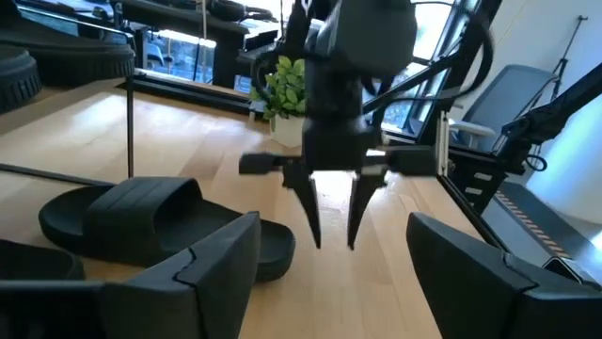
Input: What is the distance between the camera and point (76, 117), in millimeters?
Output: Roughly 512 millimeters.
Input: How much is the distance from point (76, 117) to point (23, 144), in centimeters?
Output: Roughly 11.5 centimeters.
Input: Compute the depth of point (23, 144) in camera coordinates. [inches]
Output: Roughly 16.2 inches.
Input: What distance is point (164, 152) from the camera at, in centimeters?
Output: Roughly 48.2 centimeters.
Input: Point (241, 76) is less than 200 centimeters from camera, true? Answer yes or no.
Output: Yes.
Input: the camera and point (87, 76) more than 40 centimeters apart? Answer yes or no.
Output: No.
